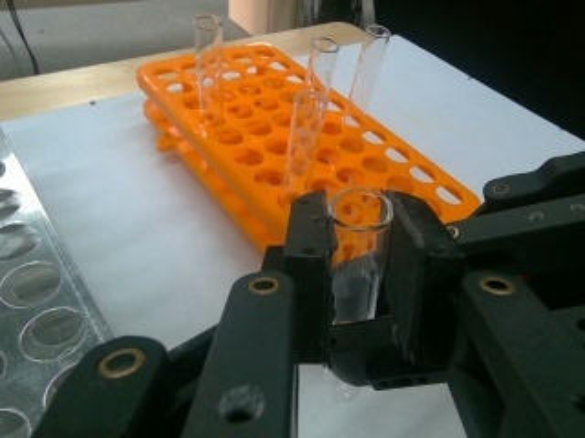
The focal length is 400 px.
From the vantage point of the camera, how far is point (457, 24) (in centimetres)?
110.0

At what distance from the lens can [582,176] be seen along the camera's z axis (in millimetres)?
108

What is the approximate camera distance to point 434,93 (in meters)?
0.432

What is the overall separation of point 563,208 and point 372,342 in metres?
0.063

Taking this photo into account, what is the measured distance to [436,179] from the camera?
250 mm

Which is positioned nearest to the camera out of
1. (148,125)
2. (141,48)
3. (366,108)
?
(366,108)

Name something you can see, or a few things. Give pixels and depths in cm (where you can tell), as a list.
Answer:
- orange tube rack [229,137]: 25.9 cm
- clear glass test tube [361,247]

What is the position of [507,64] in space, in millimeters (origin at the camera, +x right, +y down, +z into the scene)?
(561, -404, 999)

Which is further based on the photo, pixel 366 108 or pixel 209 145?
pixel 366 108

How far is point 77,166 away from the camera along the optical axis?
11.37 inches

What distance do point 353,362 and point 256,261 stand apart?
15.2 centimetres

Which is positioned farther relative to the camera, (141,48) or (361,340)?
(141,48)

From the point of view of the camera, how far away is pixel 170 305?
0.731ft

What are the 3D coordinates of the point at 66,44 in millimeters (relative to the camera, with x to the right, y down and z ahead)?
(-1011, -784, 1814)

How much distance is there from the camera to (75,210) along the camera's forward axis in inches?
10.29

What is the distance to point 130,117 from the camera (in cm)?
33.6

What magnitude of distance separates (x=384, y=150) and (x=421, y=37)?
116.3 cm

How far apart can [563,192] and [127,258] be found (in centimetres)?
22.2
